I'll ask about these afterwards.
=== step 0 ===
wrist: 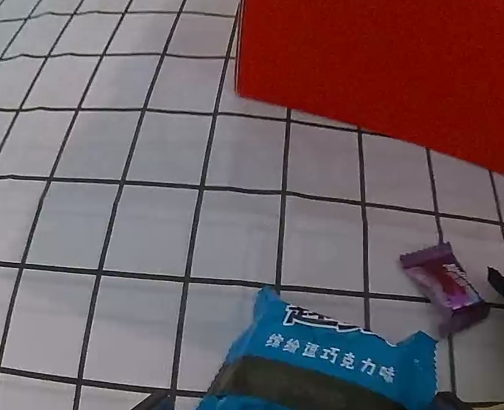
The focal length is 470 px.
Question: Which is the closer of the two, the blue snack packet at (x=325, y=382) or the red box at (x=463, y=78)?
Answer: The blue snack packet.

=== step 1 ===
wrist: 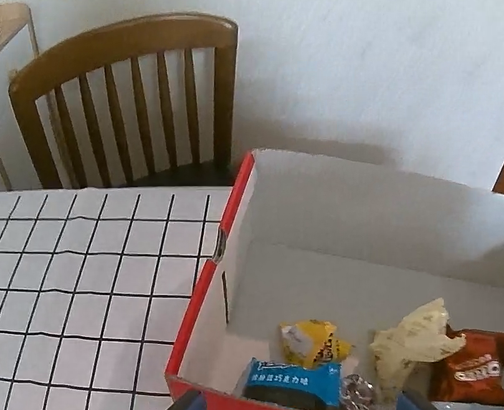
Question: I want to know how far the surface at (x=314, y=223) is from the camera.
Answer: 0.415 m.

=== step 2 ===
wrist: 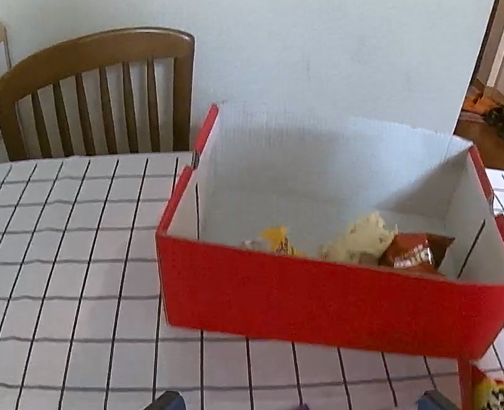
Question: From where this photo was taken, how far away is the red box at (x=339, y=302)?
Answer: 0.326 m.

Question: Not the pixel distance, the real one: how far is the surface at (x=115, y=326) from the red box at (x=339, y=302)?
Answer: 0.191 m.

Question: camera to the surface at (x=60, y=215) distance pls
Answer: 0.489 m.

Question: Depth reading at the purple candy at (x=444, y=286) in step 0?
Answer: 0.184 m.

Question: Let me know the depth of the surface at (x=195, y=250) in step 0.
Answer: 0.196 m.

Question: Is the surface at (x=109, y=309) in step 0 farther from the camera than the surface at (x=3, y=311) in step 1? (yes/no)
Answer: No.

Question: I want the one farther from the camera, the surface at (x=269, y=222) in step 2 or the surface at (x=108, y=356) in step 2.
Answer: The surface at (x=269, y=222) in step 2.

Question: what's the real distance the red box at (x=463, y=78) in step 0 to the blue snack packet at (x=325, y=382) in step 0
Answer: 0.145 m.

